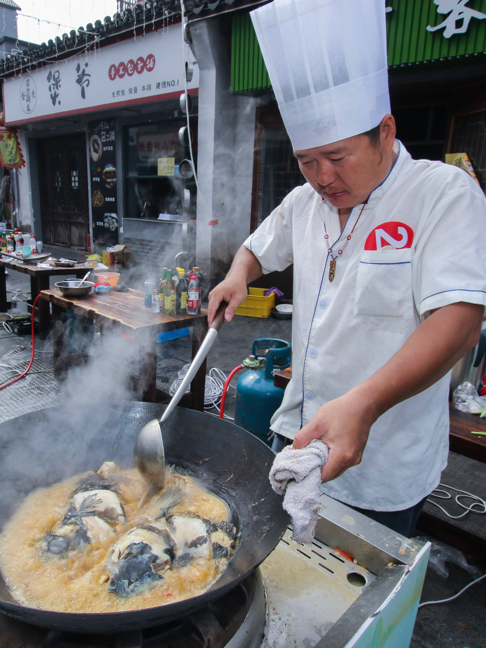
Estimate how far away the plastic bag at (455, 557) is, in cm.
284.2
